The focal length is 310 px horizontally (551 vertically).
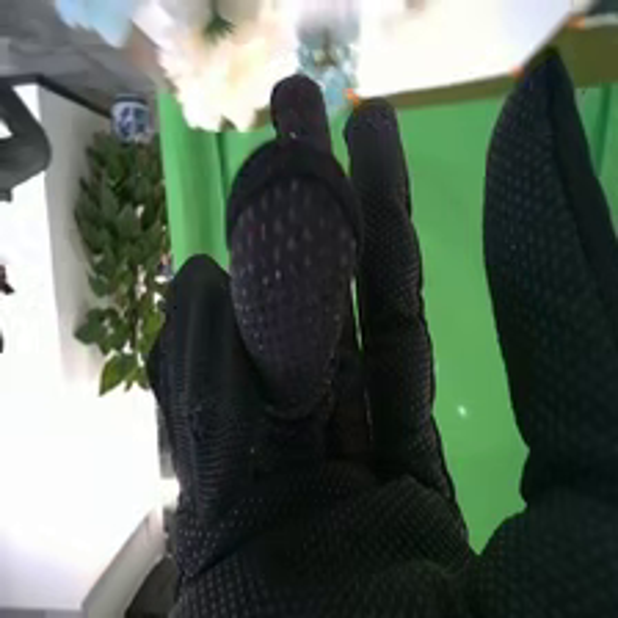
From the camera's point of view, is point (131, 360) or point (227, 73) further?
point (131, 360)

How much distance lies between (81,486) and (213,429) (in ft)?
10.584

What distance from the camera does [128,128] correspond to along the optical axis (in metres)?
2.485

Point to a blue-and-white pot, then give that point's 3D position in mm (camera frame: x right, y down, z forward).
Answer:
[133,120], at (-1430, -843, 2481)

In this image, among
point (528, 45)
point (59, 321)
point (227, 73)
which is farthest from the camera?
point (59, 321)

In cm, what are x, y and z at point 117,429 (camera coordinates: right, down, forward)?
(-178.2, 63.0, 283.1)

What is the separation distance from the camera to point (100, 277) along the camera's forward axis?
2.518 meters

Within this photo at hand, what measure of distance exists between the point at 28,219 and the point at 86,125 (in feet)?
1.863

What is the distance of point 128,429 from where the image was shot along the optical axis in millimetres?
2934

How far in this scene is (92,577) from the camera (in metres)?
2.627

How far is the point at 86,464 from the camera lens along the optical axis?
2.579m

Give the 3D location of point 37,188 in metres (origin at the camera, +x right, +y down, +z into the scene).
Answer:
(-1.998, -0.482, 2.246)

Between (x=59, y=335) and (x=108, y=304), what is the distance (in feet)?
1.180

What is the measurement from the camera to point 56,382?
93.60 inches

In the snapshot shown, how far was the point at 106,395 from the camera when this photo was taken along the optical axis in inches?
107.04

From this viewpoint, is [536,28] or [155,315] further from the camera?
[155,315]

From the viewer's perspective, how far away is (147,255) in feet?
8.694

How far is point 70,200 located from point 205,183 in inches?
71.36

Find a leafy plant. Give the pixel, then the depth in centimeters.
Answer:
[117, 249], 255.4 centimeters
